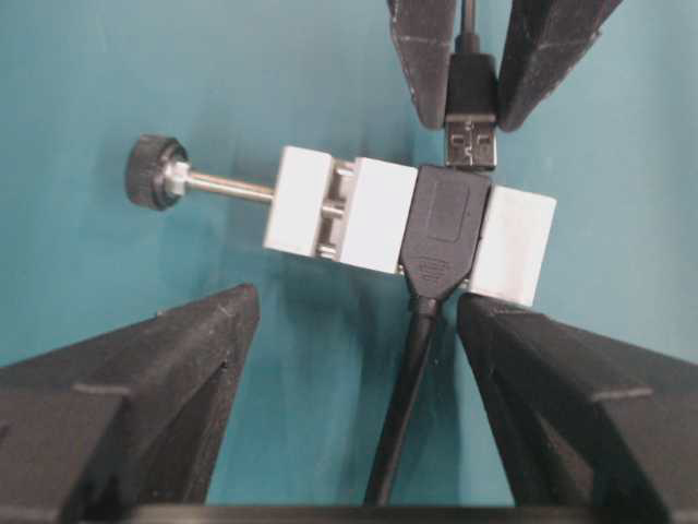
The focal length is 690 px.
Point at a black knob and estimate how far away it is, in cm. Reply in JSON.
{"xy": [154, 152], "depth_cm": 17.2}
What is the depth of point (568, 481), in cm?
11.7
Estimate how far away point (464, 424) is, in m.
0.17
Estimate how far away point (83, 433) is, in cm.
8.8
